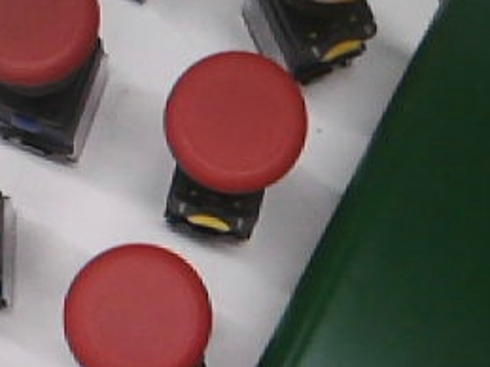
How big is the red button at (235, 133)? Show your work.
Actual size ≈ 3.7 cm
Edges: (235, 52), (235, 192)
Apparent size = 192 − 52 = 140 px
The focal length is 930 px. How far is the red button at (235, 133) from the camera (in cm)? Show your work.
Depth = focal length × actual size / apparent size = 930 × 3.7 / 140 = 24.6 cm
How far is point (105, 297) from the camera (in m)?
0.238
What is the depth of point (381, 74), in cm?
32.5
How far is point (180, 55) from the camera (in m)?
0.324
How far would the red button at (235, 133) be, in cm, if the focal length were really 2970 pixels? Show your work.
Depth = focal length × actual size / apparent size = 2970 × 3.7 / 140 = 78.5 cm
